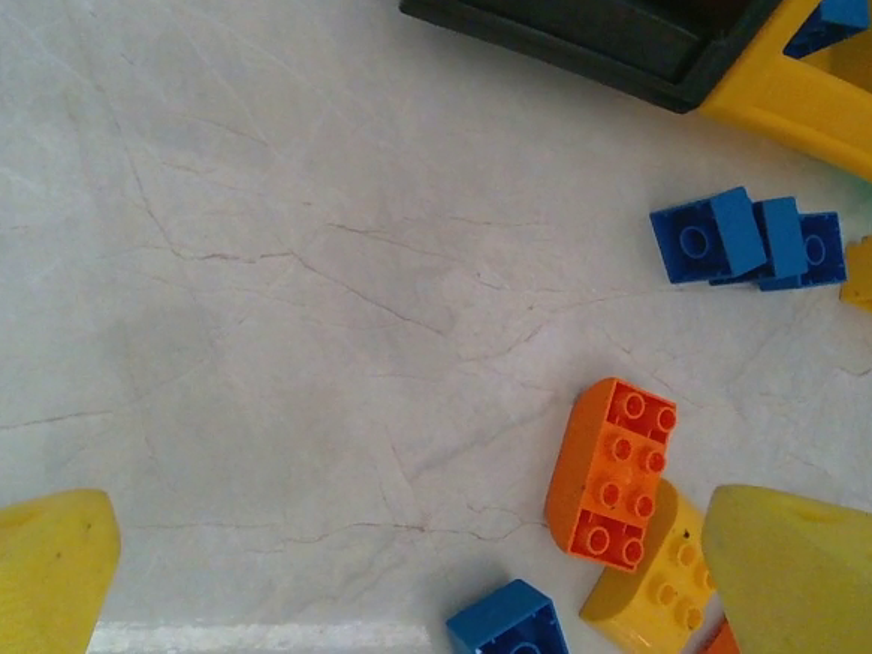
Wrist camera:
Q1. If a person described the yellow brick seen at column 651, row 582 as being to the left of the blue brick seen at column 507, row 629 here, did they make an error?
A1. yes

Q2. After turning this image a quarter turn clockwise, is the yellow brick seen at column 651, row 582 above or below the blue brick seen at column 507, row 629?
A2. below

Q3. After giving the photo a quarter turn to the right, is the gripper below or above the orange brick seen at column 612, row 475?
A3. above

